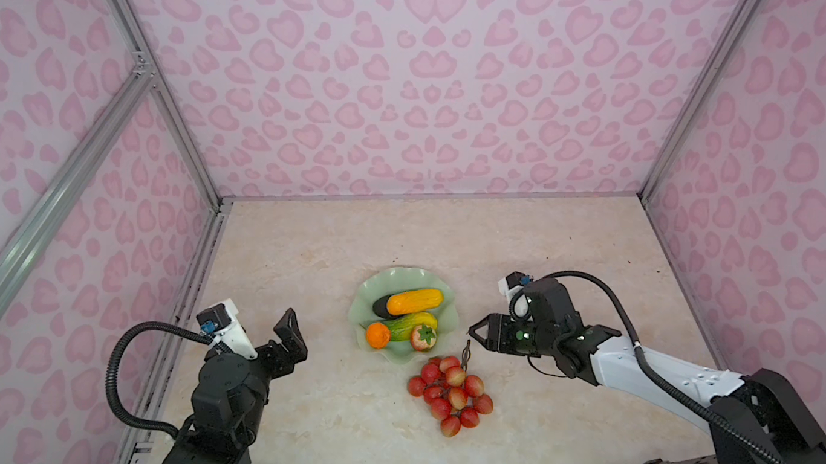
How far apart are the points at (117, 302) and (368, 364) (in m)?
0.51
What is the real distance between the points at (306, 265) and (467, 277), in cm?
38.5
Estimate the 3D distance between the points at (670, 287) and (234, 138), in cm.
110.9
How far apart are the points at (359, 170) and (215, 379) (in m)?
0.77
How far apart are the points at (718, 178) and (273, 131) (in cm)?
103.2
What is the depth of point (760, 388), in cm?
48.3
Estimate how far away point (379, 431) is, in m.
0.85
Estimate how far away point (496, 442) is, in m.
0.83
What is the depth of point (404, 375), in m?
0.91
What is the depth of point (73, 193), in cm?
72.2
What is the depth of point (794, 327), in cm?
82.2
